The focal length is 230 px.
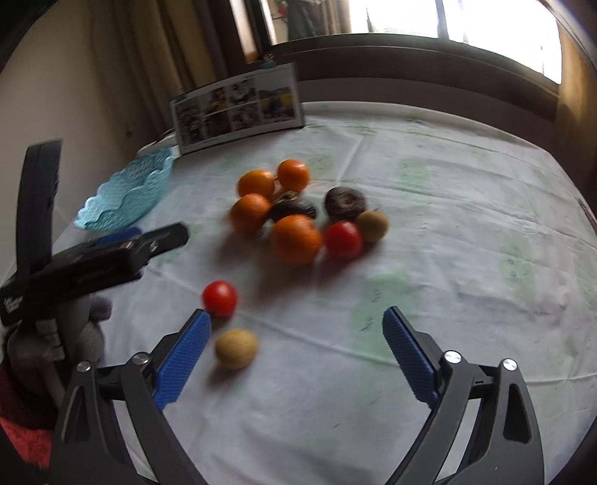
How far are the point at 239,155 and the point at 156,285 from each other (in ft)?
0.868

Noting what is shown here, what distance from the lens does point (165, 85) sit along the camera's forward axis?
664 mm

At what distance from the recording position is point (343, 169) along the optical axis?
0.872 ft

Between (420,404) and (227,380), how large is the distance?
0.119 m

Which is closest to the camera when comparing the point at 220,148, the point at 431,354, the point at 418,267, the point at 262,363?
the point at 431,354

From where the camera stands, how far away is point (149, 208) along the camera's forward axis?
296 millimetres

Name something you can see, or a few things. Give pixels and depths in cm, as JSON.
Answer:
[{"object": "tan fruit", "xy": [236, 348], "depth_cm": 12.1}]

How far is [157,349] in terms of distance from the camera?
0.240ft

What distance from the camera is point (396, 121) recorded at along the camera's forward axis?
36.2 cm

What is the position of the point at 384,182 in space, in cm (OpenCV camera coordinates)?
(9.7, -7.0, 23.4)

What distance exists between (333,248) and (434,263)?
81mm

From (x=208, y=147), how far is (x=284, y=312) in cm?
43.2

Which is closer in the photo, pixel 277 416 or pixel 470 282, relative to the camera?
pixel 277 416

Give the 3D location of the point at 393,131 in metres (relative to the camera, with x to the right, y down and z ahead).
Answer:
(0.164, -0.194, 0.329)

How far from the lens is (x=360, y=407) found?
3.93 inches

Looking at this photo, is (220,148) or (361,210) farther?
(220,148)

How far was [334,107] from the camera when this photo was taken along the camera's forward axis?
16.75 inches

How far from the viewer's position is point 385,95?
0.574 metres
